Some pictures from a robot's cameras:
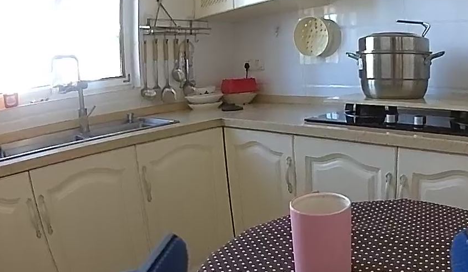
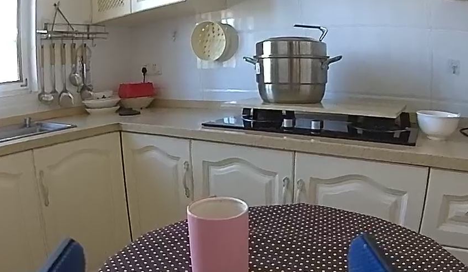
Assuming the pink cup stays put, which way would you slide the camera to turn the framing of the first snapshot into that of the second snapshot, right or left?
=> right
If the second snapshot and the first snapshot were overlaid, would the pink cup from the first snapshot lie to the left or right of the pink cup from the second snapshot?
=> right
